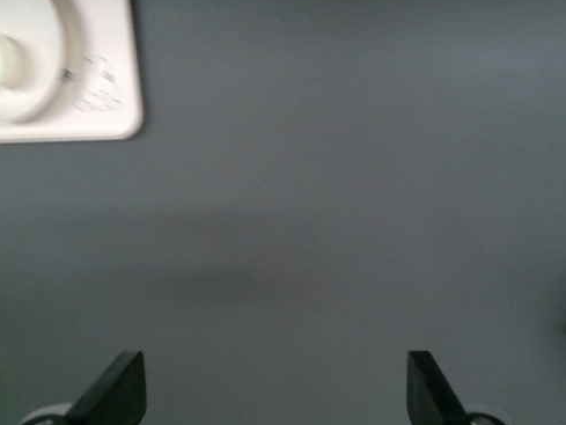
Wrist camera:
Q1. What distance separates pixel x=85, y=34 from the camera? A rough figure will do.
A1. 21in.

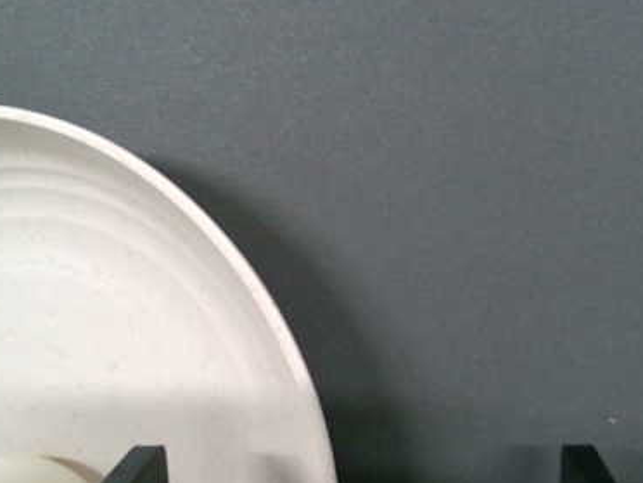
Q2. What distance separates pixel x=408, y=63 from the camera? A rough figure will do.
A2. 6in.

